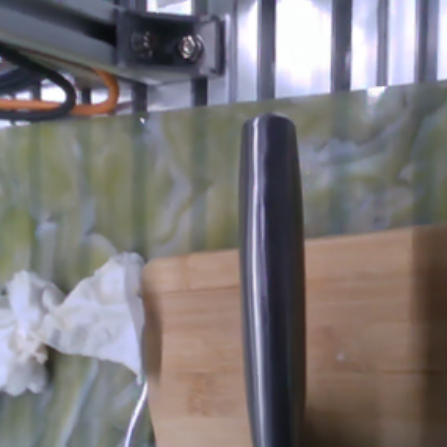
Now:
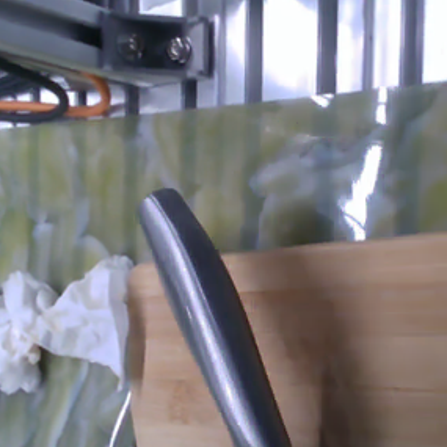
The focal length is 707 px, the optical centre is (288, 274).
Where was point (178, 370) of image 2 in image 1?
[197, 363]
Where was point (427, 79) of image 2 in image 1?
[442, 76]
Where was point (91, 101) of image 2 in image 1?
[96, 99]
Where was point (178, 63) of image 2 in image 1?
[189, 61]
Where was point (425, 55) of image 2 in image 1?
[440, 54]
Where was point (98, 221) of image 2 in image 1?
[105, 219]
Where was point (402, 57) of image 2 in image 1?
[416, 55]
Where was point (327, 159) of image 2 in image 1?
[342, 153]
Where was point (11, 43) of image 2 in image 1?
[28, 37]
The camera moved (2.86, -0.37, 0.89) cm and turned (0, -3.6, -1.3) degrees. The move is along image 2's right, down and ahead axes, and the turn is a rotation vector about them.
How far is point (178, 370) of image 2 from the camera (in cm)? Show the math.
In image 1: (197, 363)
Lens distortion: small
Corrected for the turn = (197, 363) rotated by (0, 3.6, 1.3) degrees = (240, 361)
Shift in x = 240 - 178 = 62 px
Pixels from centre = 240 - 288 = -48 px
Depth = (focal length · move right - pixels from centre · move ahead) / shift = (707 · 2.86 - (-48) · 0.89) / 62 = (2022.02 - (-42.72)) / 62 = 2064.74 / 62 = 33.3 cm
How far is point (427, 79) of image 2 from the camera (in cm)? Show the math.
In image 1: (442, 76)
Lens distortion: small
Corrected for the turn = (442, 76) rotated by (0, 3.6, 1.3) degrees = (494, 77)
Shift in x = 494 - 427 = 67 px
Pixels from centre = 494 - 288 = 206 px
Depth = (focal length · move right - pixels from centre · move ahead) / shift = (707 · 2.86 - 206 · 0.89) / 67 = (2022.02 - 183.34) / 67 = 1838.68 / 67 = 27.4 cm
